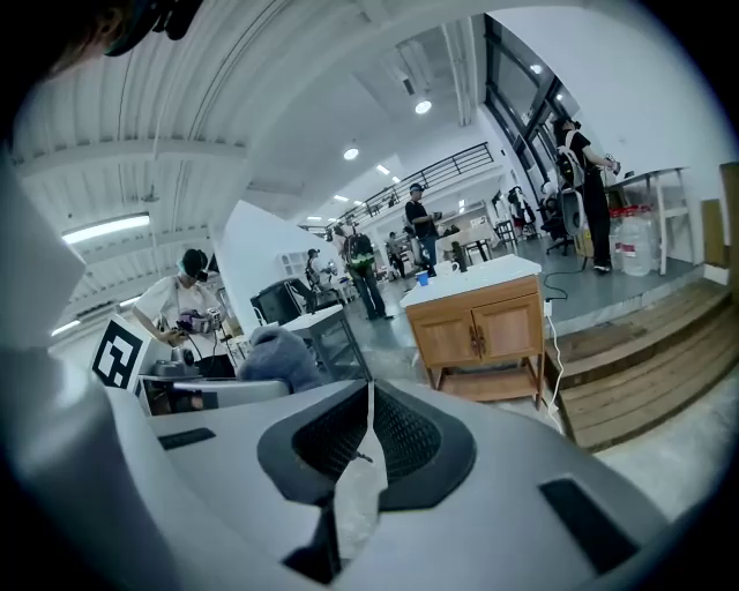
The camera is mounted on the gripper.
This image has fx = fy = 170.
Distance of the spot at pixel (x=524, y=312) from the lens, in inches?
Around 22 in.
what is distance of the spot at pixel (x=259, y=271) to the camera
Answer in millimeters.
Roughly 3206 mm.
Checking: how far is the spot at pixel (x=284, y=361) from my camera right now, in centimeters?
Depth: 14 cm.
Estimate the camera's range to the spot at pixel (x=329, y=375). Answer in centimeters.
It's roughly 127 cm from the lens.
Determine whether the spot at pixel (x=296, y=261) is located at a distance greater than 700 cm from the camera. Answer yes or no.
No
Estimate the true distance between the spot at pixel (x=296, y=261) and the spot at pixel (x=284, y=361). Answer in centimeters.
Straight line: 470 cm.
